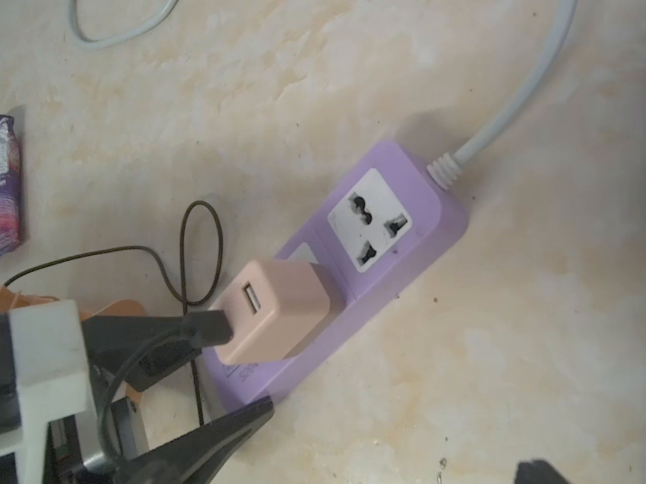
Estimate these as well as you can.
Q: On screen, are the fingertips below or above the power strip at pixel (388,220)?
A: Below.
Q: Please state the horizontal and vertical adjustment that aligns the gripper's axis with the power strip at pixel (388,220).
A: 0.6 inches to the right and 0.2 inches up.
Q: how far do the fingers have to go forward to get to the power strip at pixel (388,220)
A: About 4.0 inches.
